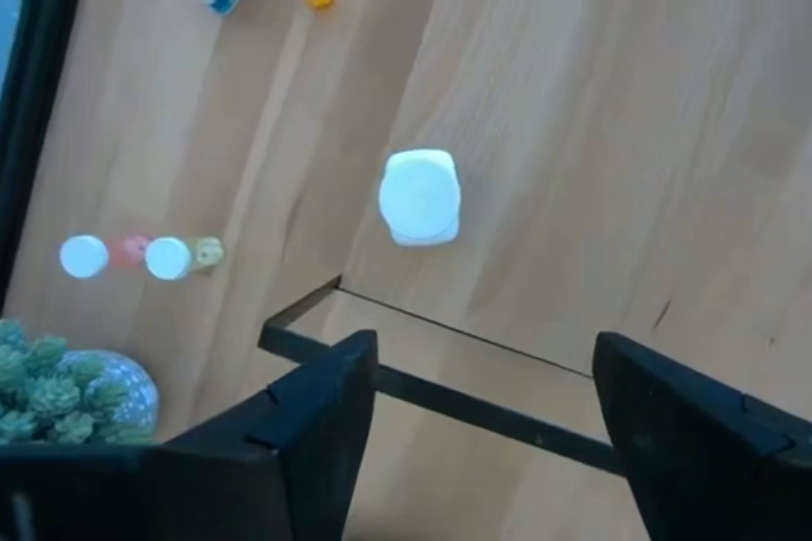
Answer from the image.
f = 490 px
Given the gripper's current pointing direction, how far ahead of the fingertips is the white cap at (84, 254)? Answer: 0.199 m
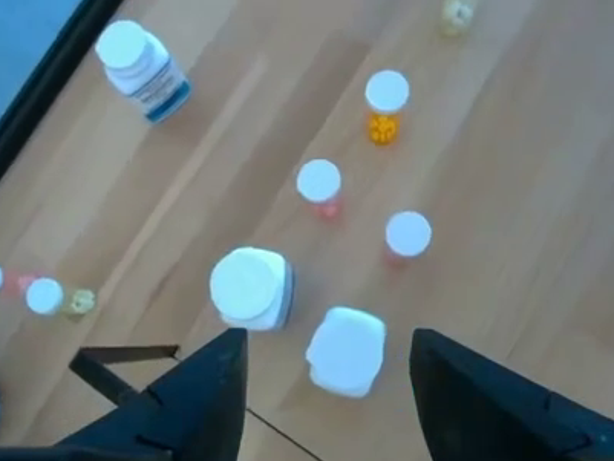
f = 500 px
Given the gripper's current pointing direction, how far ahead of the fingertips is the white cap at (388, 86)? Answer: 0.236 m
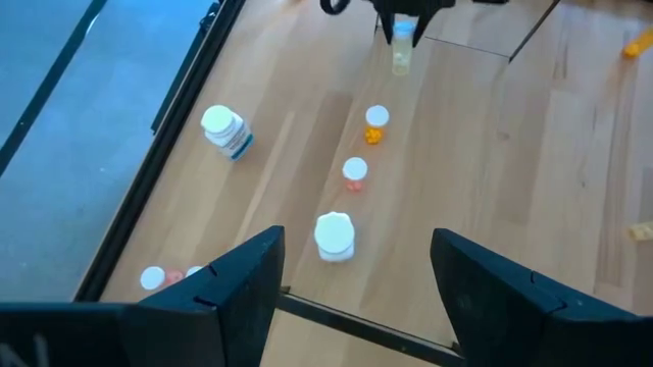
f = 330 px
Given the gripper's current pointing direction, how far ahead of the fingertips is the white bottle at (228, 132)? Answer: 0.331 m
